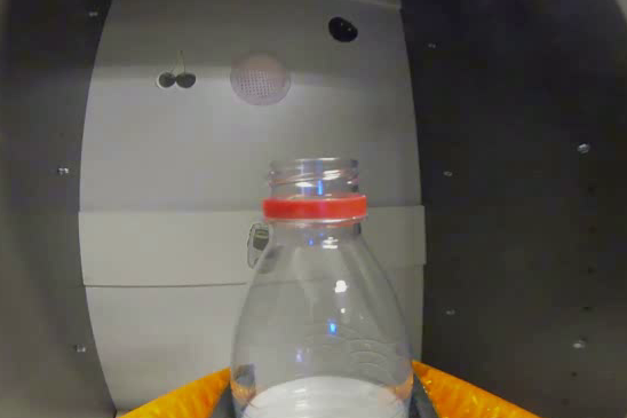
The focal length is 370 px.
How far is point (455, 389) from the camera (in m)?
0.109
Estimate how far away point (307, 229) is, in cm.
10.3
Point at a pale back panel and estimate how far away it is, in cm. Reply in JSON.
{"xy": [243, 142], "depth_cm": 34.0}
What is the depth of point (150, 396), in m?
0.281
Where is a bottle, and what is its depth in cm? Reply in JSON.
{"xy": [323, 371], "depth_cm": 9.2}
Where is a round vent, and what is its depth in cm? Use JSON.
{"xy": [261, 77], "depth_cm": 35.2}
